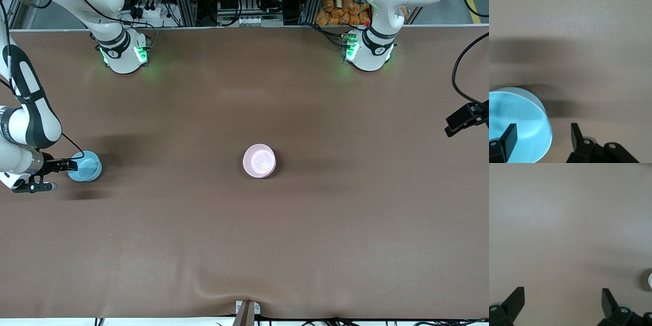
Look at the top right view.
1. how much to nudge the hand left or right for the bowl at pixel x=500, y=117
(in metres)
0.073m to the left, approximately.
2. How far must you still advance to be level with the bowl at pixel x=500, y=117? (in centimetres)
Around 4.9cm to go.
